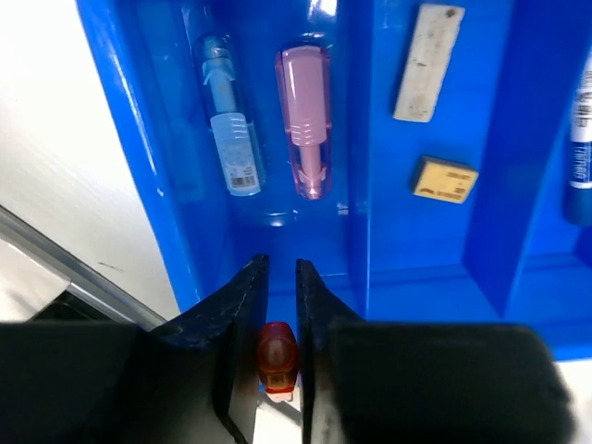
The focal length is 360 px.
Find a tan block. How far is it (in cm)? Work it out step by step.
Position in the image: (444, 178)
Edge pixels: (414, 174), (473, 186)
Size in pixels = √((473 - 414)² + (186 - 174)²) = 60 px
Physical size ≈ 3.5 cm
Distance = focal length · physical size / size in pixels = 360 · 3.5 / 60 = 21.0 cm
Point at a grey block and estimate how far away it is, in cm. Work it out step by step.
Position in the image: (425, 60)
Edge pixels: (408, 57), (447, 68)
Size in pixels = √((447 - 408)² + (68 - 57)²) = 41 px
Physical size ≈ 2.1 cm
Distance = focal length · physical size / size in pixels = 360 · 2.1 / 41 = 18.4 cm
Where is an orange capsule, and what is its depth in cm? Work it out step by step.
Position in the image: (276, 350)
Edge pixels: (278, 322), (278, 401)
Size in pixels = 401 - 322 = 79 px
Physical size ≈ 2.5 cm
Distance = focal length · physical size / size in pixels = 360 · 2.5 / 79 = 11.4 cm
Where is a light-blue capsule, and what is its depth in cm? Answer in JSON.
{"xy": [232, 139], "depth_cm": 19.1}
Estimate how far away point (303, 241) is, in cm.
24.5
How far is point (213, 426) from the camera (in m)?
0.067
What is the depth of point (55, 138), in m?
0.206
